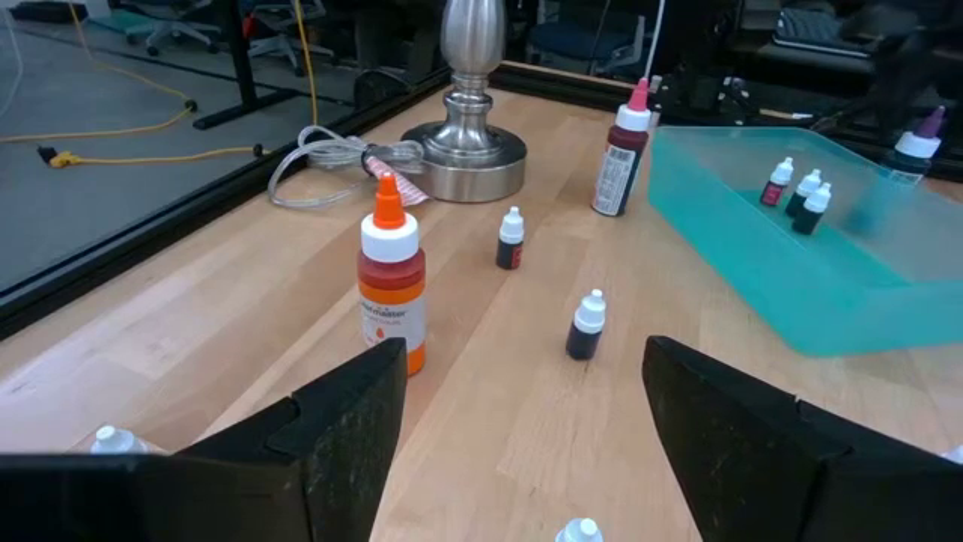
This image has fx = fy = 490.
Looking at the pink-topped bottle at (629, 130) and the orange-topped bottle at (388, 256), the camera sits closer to the orange-topped bottle.
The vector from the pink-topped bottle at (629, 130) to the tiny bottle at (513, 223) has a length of 0.138 m.
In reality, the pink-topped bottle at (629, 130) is 0.032 m wide.
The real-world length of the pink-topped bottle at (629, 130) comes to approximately 0.120 m.
